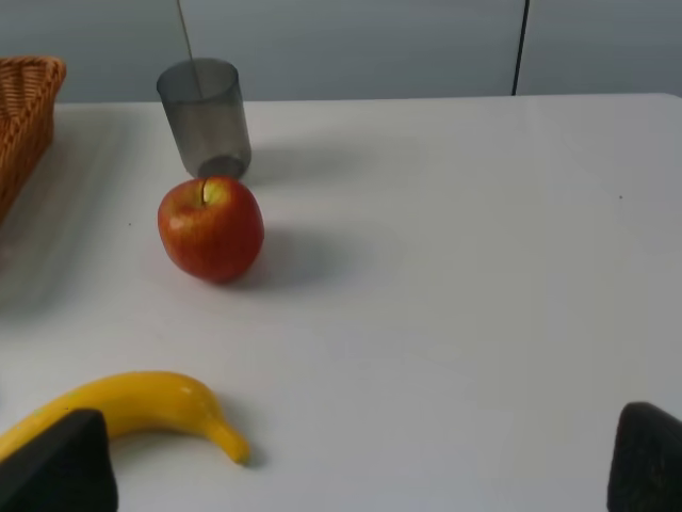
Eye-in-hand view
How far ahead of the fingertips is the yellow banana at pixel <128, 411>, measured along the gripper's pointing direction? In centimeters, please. 23 centimeters.
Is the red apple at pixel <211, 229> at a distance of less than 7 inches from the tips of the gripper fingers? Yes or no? No.
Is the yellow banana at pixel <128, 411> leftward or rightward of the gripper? Left.
